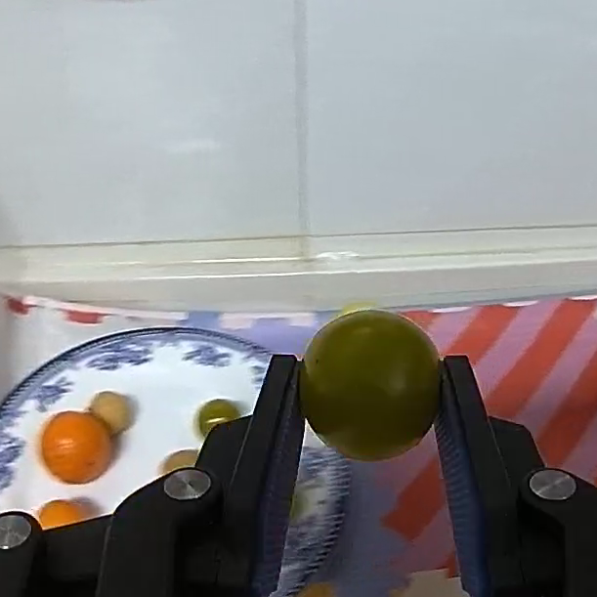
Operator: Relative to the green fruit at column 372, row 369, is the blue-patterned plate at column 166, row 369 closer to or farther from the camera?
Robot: Farther
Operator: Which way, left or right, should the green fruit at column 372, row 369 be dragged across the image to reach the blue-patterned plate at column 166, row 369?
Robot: Left
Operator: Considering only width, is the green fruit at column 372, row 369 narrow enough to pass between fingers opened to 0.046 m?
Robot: Yep
